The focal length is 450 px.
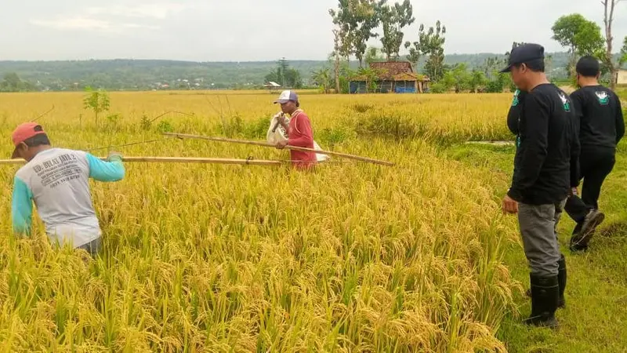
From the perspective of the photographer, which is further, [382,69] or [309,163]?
[382,69]

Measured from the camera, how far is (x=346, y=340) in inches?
80.9

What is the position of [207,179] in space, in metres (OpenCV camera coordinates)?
(-1.13, 0.03, 4.79)

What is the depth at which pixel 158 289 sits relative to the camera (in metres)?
2.50

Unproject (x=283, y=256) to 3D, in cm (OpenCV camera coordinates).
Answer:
(-19, 50, 281)

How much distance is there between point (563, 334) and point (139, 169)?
469cm

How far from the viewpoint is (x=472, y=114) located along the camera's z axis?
472 inches

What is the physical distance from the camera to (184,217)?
3.53m

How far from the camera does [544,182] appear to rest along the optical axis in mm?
2871

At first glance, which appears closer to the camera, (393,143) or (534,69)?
(534,69)

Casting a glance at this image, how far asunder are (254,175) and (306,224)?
162 centimetres

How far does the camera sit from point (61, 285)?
241 cm

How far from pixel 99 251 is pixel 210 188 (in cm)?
143

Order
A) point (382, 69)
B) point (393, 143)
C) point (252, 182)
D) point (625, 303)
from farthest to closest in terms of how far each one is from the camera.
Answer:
point (382, 69) → point (393, 143) → point (252, 182) → point (625, 303)

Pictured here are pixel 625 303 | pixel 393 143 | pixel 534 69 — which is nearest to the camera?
pixel 534 69

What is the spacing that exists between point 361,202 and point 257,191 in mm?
1038

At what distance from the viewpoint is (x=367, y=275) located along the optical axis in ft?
8.33

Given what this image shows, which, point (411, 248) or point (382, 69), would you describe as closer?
point (411, 248)

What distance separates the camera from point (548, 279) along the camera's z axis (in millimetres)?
2922

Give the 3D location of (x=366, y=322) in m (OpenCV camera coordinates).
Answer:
(0.27, 0.75, 2.31)

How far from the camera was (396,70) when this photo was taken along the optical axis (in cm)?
4775

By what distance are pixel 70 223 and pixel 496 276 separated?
2.79m

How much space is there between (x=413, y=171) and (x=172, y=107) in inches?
550
